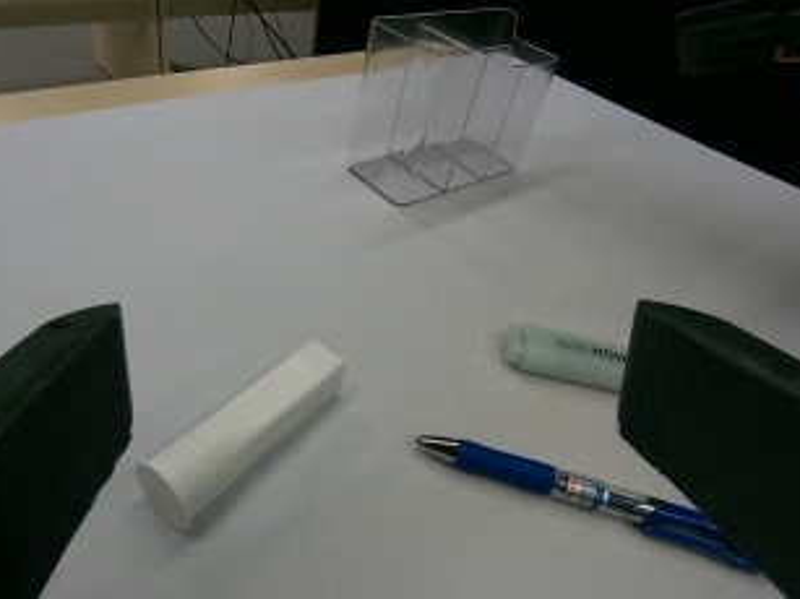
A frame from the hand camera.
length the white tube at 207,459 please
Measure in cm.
8.8 cm
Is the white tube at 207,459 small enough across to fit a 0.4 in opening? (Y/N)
N
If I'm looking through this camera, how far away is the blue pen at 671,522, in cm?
21.5 cm
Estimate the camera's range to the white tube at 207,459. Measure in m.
0.192 m
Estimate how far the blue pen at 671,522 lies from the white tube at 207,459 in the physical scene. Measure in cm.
17.7 cm
